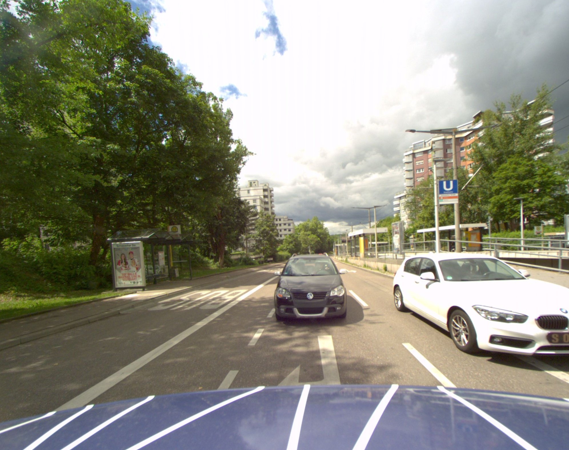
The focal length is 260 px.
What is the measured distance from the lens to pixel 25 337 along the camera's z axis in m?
5.80

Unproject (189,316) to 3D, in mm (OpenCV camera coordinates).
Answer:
(-2661, 2625, 7423)

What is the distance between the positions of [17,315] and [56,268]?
6.74 m

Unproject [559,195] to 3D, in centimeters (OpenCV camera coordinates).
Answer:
(4159, -444, 3626)

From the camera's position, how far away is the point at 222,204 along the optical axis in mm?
29674

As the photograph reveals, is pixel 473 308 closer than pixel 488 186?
Yes

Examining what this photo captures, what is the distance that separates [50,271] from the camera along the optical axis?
14.0m

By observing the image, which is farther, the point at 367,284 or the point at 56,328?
the point at 367,284

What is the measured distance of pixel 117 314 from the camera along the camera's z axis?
781cm

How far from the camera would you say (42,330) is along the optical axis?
6.24m

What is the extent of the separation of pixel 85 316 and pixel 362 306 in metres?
7.92

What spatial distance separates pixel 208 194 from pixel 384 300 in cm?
1389

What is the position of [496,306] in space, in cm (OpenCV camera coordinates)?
(287, 109, 316)

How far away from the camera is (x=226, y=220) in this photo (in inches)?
1260

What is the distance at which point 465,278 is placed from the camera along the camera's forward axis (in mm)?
5056

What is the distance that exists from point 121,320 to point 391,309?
7569 millimetres

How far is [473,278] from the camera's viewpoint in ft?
15.9

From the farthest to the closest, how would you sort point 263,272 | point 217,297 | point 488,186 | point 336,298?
point 488,186 > point 263,272 > point 217,297 > point 336,298

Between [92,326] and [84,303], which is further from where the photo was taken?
[84,303]

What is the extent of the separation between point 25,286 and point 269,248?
38.9m

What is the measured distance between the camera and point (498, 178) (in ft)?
131

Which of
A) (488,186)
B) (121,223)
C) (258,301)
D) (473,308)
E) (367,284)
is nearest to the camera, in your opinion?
(473,308)

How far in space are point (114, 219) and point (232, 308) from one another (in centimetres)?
1394
